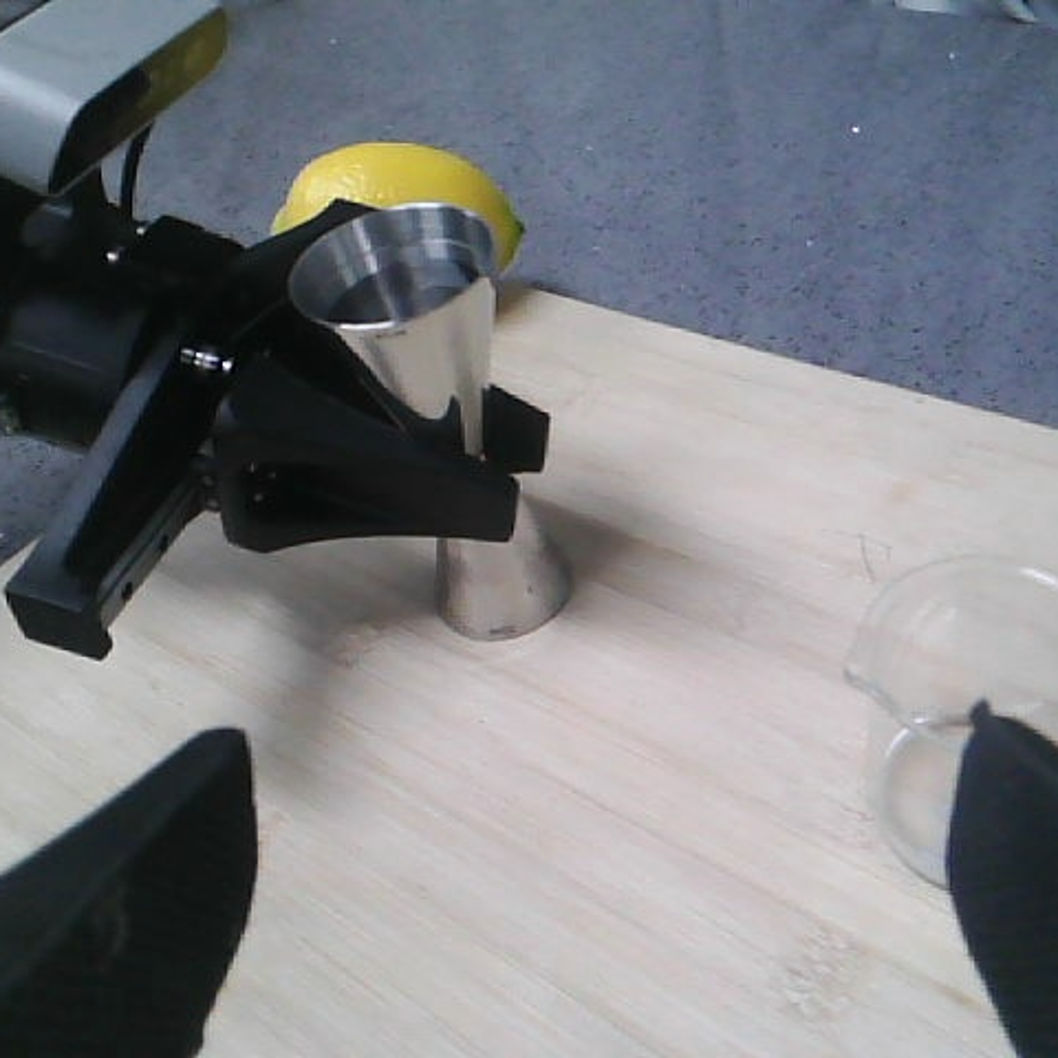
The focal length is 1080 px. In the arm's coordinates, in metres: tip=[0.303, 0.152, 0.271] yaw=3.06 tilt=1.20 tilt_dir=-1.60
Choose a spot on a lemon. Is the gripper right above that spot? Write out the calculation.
Lemon: at (373, 175)
Spot straight below the gripper: below the image
Offset right in the image ≈ -0.091 m
Offset up in the image ≈ 0.303 m
Image right, in the arm's axes = (cos(yaw), sin(yaw)) = (cos(3.06), sin(3.06)) = (-0.997, 0.082)
Image up, in the arm's axes = (-sin(yaw), cos(yaw)) = (-0.082, -0.997)
Move = offset right * image right + offset up * image up = -0.091 * (-0.997, 0.082) + 0.303 * (-0.082, -0.997) = (0.066, -0.310) m
Target = tip + move = (0.303, 0.152) + (0.066, -0.310) = (0.369, -0.158) m
Length of the move = sqrt(0.066^2 + (-0.310)^2) = 0.317 m
Lined up (within 0.02 m)? 0.317 >= 0.02, so no
